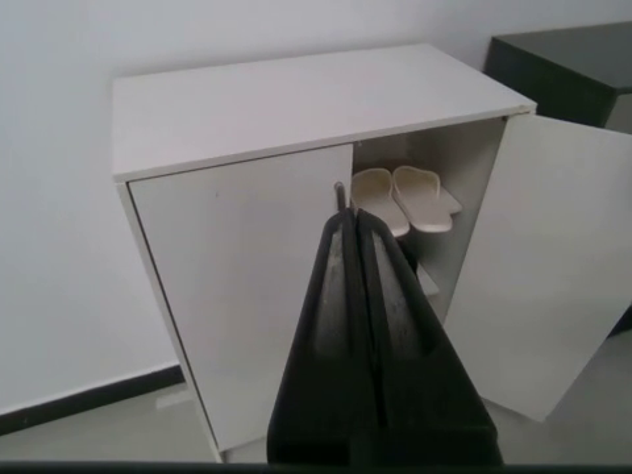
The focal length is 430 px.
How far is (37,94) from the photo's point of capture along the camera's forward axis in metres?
0.568

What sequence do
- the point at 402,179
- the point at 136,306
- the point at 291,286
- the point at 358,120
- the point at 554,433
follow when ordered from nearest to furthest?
the point at 358,120 → the point at 291,286 → the point at 402,179 → the point at 136,306 → the point at 554,433

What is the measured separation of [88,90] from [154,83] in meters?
0.104

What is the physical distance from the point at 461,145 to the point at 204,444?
0.792 meters

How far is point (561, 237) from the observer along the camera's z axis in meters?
0.600

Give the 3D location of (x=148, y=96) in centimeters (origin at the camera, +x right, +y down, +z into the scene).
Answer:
(-19.8, -16.6, 51.7)

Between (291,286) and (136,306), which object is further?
(136,306)

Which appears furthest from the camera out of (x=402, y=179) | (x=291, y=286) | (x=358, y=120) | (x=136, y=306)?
(x=136, y=306)

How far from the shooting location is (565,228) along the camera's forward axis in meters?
0.589

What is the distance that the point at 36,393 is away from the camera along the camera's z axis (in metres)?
0.900

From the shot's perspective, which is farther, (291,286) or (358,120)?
(291,286)

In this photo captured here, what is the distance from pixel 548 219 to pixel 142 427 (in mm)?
905

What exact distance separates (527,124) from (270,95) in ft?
1.022

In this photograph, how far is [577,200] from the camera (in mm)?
559

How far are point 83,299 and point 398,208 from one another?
58.7cm

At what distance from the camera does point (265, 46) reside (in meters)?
0.627

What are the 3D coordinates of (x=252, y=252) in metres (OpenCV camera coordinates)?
(-0.073, 0.018, 0.499)

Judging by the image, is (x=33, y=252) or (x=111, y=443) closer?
(x=33, y=252)

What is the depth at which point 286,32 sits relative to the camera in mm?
626

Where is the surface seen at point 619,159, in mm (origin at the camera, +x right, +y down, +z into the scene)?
(358, -91, 506)

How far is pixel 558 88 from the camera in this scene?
0.642m

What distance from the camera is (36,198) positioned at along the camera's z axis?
650mm

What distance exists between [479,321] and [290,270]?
398 mm
